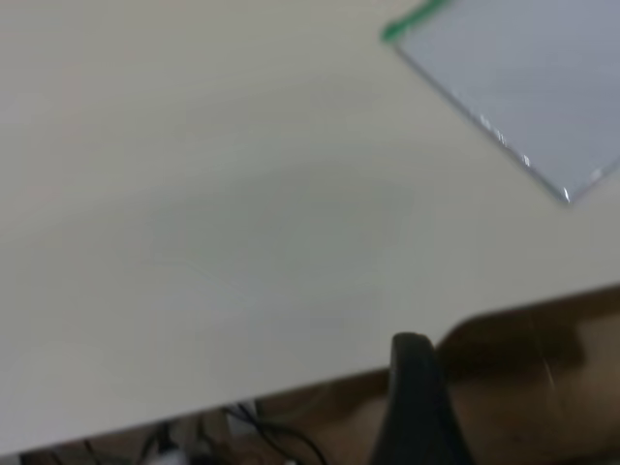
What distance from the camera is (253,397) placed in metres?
0.450

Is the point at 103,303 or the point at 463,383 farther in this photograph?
the point at 463,383

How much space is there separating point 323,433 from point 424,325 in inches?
29.90

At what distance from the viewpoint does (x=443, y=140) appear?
1.646 feet

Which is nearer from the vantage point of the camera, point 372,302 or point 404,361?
point 404,361

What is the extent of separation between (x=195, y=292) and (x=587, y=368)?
98.9cm

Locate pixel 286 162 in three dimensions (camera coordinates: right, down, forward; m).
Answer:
(-0.026, -0.066, 0.505)

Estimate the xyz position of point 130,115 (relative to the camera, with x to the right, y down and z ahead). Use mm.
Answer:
(-164, -109, 527)

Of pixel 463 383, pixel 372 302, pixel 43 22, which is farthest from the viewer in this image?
pixel 463 383

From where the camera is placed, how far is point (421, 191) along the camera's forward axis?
0.489m

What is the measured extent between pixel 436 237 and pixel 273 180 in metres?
0.143

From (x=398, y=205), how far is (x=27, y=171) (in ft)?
1.046

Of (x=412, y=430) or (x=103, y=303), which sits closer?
(x=412, y=430)

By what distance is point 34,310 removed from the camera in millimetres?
478

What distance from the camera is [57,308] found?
478 millimetres

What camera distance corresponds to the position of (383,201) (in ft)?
1.603

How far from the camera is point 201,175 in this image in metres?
0.505

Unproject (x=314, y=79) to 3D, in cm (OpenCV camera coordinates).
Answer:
(-0.2, -14.2, 52.7)

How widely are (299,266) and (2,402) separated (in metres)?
0.250

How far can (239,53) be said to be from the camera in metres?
0.539

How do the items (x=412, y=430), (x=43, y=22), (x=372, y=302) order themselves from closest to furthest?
(x=412, y=430) < (x=372, y=302) < (x=43, y=22)

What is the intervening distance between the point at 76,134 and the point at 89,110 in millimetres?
25

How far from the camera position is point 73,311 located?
476 mm
